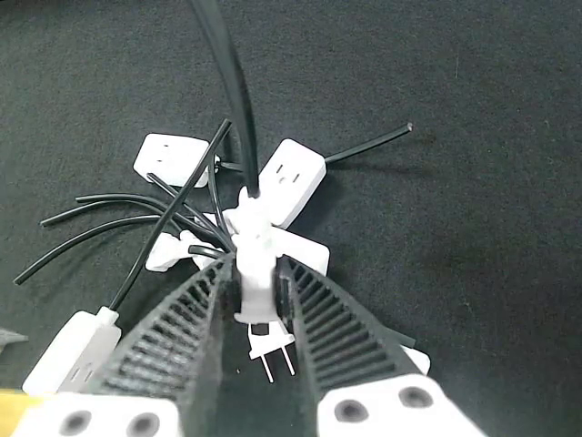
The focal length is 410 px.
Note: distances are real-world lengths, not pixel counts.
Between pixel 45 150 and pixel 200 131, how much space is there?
0.134 metres

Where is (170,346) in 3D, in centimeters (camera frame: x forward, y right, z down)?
(9.4, -2.6, 3.0)

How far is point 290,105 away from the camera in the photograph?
0.947 ft

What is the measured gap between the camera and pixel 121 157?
30.7cm

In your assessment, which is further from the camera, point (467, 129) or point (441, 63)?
point (441, 63)

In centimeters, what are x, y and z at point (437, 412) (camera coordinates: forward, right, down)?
(7.4, 2.7, 3.6)

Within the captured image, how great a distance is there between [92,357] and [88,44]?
28.2 cm

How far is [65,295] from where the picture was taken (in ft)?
0.888

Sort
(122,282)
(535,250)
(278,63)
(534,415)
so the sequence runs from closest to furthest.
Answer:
(534,415), (535,250), (122,282), (278,63)

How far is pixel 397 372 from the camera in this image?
0.085 metres

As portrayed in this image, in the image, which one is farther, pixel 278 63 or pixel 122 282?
pixel 278 63

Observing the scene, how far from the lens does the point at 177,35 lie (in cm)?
34.6

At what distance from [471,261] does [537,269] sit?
0.100 feet

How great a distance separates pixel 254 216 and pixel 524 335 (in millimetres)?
154

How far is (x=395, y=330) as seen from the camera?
8.35 inches

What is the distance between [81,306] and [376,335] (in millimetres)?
230

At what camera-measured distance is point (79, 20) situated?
0.387m

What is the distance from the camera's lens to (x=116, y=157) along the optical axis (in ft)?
1.012

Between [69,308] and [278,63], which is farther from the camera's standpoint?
[278,63]

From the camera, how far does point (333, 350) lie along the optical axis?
0.092 meters

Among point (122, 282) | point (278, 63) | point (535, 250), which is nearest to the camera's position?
point (535, 250)

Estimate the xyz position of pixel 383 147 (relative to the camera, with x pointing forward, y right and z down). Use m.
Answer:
(0.257, 0.061, -0.040)
